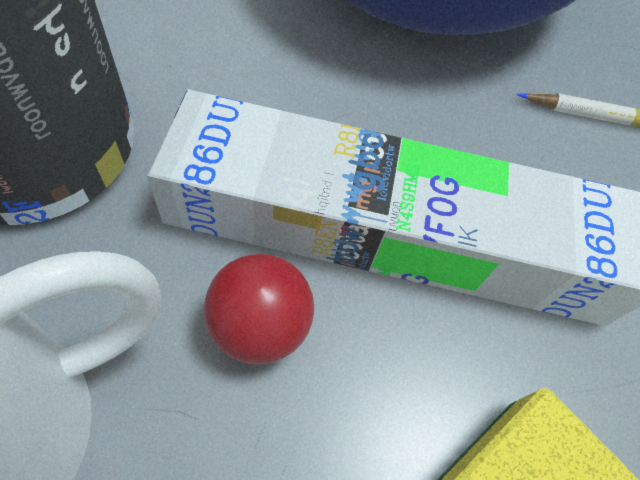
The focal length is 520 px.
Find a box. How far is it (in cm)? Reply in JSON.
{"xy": [400, 208], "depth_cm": 19.6}
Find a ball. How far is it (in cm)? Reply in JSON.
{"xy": [259, 309], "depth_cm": 17.0}
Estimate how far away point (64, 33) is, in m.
0.164
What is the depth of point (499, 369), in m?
0.208
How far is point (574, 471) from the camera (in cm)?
16.6
